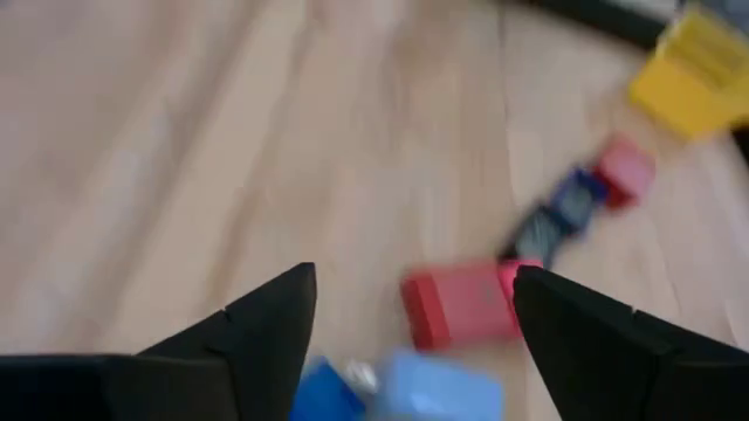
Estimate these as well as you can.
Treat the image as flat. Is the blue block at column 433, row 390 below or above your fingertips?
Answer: In the image, the blue block at column 433, row 390 is below the fingertips.
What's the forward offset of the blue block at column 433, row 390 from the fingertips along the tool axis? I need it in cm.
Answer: Roughly 3.3 cm ahead of the tips.
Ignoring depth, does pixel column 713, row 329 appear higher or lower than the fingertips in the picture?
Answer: In the picture, pixel column 713, row 329 appears lower than the fingertips.
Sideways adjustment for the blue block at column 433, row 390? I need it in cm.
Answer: Best guess: 1.5 cm right.
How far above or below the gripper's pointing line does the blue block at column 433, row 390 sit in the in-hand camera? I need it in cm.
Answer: Moving 7.6 cm down aligns it.
